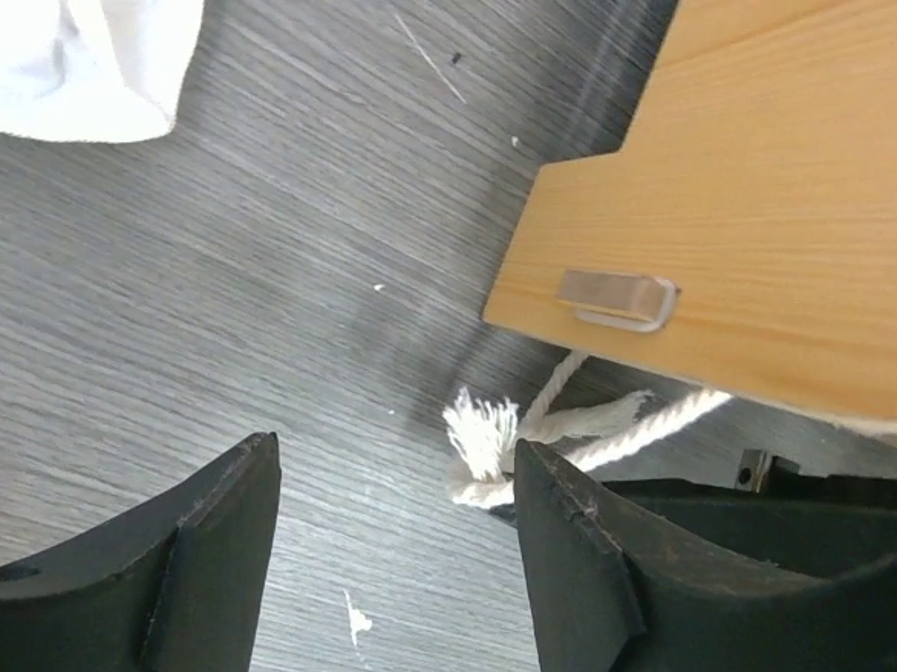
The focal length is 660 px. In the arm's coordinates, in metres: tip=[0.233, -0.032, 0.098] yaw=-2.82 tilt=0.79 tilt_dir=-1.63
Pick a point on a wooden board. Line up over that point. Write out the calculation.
Wooden board: at (822, 185)
Where the gripper would land: (308, 386)
Error right in the picture ≈ 0.078 m
Error up in the picture ≈ 0.058 m
Picture right, in the arm's axes = (cos(yaw), sin(yaw)) = (cos(-2.82), sin(-2.82)) = (-0.949, -0.316)
Picture up, in the arm's axes = (-sin(yaw), cos(yaw)) = (0.316, -0.949)
Move = error right × picture right + error up × picture up = 0.078 × (-0.949, -0.316) + 0.058 × (0.316, -0.949) = (-0.056, -0.080) m
Goal = tip + move = (0.233, -0.032) + (-0.056, -0.080) = (0.177, -0.112) m
Length of the move = √((-0.056)² + (-0.080)²) = 0.098 m
Lined up before the move (within 0.02 m)? 0.098 ≥ 0.02, so no
